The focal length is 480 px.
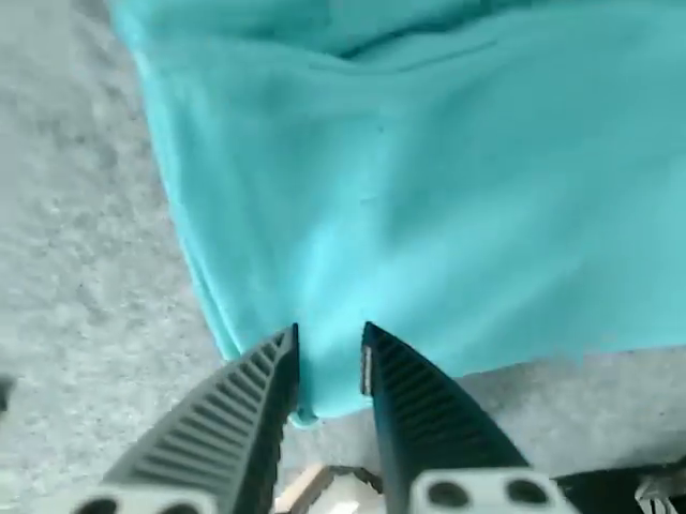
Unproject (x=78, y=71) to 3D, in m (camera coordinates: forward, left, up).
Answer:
(0.117, 0.063, 0.045)

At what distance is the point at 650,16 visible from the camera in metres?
0.124

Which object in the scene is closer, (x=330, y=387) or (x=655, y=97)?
(x=655, y=97)

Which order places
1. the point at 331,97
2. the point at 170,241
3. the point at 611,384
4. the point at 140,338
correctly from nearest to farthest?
1. the point at 331,97
2. the point at 170,241
3. the point at 140,338
4. the point at 611,384

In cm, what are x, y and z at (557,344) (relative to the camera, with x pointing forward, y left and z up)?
(19.9, -8.9, -3.5)

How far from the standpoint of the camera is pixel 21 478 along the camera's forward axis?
217 mm

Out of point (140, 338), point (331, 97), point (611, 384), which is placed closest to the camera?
point (331, 97)

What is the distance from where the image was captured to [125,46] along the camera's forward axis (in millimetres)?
115

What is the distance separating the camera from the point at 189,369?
7.16 inches

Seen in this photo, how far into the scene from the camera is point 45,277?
0.152 metres

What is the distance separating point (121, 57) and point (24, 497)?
21.8 centimetres

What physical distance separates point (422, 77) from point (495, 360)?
0.388 feet

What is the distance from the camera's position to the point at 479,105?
13.5 centimetres

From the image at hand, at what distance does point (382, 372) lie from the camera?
4.26 inches

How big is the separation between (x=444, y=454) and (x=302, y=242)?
8.4 centimetres

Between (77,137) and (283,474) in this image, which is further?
(283,474)

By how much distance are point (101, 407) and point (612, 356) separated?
0.212 metres

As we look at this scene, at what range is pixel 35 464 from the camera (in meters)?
0.211

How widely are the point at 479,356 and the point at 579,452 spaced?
0.118m

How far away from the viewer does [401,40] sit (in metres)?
0.121

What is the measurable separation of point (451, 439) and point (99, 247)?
11.7 cm

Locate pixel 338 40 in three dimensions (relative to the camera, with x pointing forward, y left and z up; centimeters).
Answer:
(11.9, 0.1, 5.3)

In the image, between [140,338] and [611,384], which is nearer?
[140,338]
